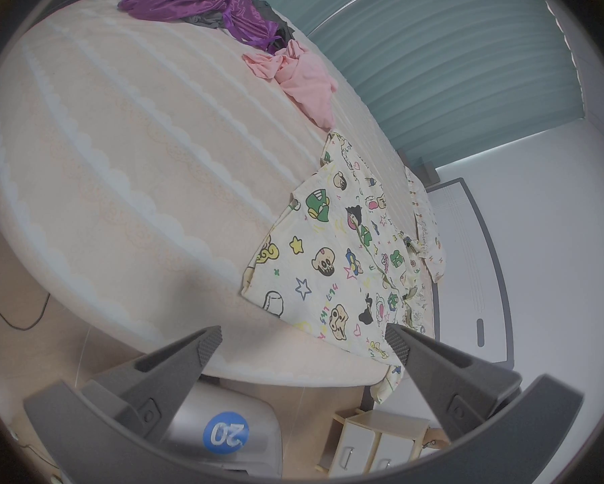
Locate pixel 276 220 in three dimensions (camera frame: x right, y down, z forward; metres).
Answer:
(-0.029, -0.024, 0.193)

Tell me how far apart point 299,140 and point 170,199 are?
0.746ft

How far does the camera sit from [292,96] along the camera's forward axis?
0.29 meters

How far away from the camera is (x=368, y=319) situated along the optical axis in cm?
27.1

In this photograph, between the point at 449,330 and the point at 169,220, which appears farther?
the point at 449,330

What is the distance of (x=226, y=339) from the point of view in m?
0.13

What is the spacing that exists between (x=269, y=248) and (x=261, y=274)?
0.093 ft

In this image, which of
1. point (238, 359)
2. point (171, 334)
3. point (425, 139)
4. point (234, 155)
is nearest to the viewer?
point (171, 334)

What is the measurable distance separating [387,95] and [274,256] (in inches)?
65.63

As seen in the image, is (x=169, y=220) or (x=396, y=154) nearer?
(x=169, y=220)

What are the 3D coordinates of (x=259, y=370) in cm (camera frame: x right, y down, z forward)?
(-4.1, 12.5, 14.2)

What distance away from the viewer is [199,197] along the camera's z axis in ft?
0.45

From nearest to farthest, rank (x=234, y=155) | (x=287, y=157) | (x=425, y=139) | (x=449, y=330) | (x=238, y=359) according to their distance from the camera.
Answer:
(x=238, y=359), (x=234, y=155), (x=287, y=157), (x=449, y=330), (x=425, y=139)

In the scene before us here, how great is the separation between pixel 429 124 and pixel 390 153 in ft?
2.56

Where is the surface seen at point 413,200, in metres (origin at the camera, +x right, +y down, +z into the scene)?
(0.684, -0.256, 0.944)

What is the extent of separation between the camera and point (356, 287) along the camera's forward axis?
262mm

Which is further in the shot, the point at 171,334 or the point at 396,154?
the point at 396,154

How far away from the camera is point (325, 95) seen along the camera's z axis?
28.5cm

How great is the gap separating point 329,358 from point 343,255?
0.491 feet

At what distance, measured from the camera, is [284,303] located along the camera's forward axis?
0.17 meters

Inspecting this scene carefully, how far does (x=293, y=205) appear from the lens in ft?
0.71

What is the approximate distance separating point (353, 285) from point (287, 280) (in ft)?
0.41

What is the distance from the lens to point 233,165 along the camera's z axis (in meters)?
0.17
